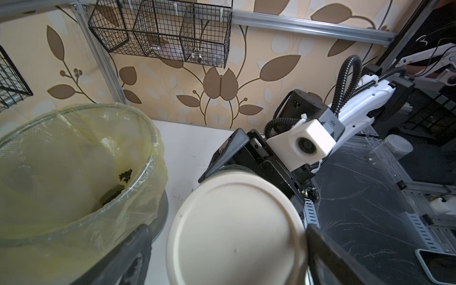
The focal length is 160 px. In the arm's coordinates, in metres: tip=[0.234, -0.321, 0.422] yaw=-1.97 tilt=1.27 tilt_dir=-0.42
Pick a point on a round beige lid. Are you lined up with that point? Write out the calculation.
Round beige lid: pixel (236, 239)
Spot straight below the gripper: (227, 232)
Offset right in the picture ≈ 0.005 m
Offset up in the picture ≈ -0.003 m
Picture right, in the arm's axes = (cos(yaw), sin(yaw)) = (cos(-1.97), sin(-1.97)) = (-0.389, -0.921)
Picture up, in the arm's axes = (-sin(yaw), cos(yaw)) = (0.921, -0.389)
Move = offset right * picture right + offset up * picture up = 0.005 * (-0.389, -0.921) + (-0.003) * (0.921, -0.389) = (-0.005, -0.003) m
New position = tip + move = (0.234, -0.321) + (-0.005, -0.003) = (0.229, -0.324) m
Distance to move = sqrt((-0.005)^2 + (-0.003)^2) = 0.006 m
Lined up (within 0.02 m)? 0.006 < 0.02, so yes
